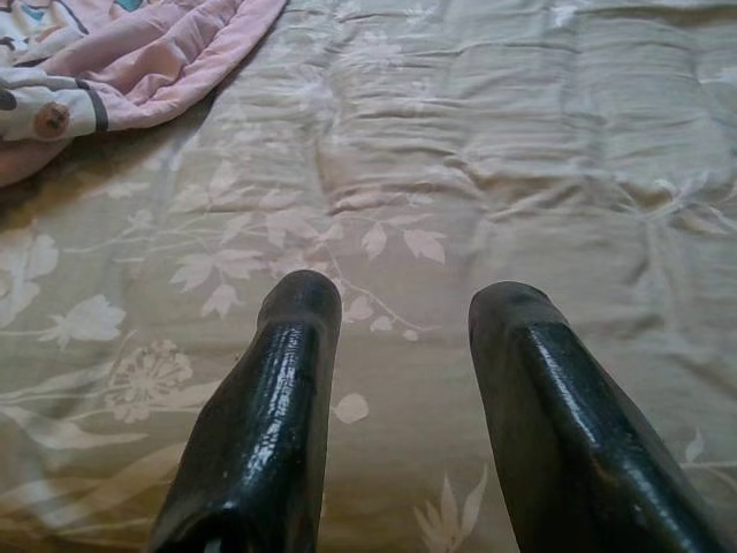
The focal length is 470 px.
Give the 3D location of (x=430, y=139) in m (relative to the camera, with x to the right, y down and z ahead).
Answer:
(0.064, -0.138, 0.466)

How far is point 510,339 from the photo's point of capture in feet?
0.247

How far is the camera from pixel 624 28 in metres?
0.572

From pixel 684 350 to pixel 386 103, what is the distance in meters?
0.363

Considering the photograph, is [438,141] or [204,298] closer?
[204,298]

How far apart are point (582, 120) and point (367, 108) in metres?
0.226

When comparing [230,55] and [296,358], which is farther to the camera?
[230,55]

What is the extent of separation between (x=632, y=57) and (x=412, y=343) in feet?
1.527

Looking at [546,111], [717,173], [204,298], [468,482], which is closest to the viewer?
[468,482]

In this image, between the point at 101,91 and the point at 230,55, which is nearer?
the point at 101,91

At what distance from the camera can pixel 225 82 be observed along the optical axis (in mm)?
522

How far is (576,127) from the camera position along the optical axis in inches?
18.54

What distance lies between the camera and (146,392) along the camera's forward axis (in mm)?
325

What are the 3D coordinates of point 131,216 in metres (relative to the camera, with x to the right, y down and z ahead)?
(-0.210, -0.055, 0.414)

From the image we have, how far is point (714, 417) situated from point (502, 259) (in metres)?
0.178

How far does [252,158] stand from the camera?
17.84 inches

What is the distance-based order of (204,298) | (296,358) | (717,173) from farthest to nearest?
1. (717,173)
2. (204,298)
3. (296,358)

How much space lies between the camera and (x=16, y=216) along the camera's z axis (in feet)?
1.352

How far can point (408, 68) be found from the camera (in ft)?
1.765

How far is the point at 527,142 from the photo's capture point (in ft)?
1.507

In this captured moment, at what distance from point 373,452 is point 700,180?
0.382 meters

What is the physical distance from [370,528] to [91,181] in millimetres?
389

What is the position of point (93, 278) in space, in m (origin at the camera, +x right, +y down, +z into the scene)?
(-0.223, 0.001, 0.377)
